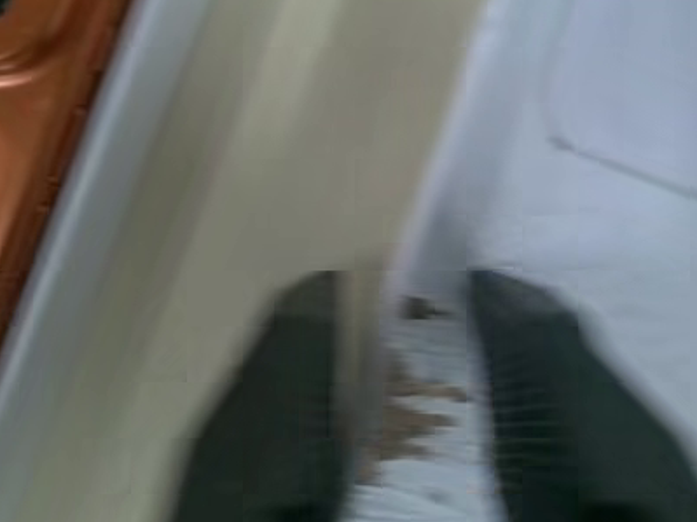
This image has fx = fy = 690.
**For the surface at x=257, y=32 and the surface at x=601, y=355, which is farther from the camera?**
The surface at x=257, y=32.

**Kindly provide the distance between the surface at x=257, y=32 and the surface at x=601, y=355. No need to be exact.**
7 centimeters.

**The surface at x=629, y=58 to the surface at x=273, y=70, how far? No need to be exact.**
6 centimeters.

**At what distance from the camera does the surface at x=619, y=229 appear? No need to be exact.**
10 centimeters.

**What's the depth of the surface at x=488, y=280 in this frame? No need to be exact.**
9 centimeters.

**Tell me the distance between the camera and the surface at x=30, y=212. No need to be exact.**
9 centimeters.

**Could you estimate how far the surface at x=629, y=58 is from the camera? No need to be exact.**
11 centimeters.

**Distance of the surface at x=273, y=70 from the lens? No need to be exact.**
11 centimeters.

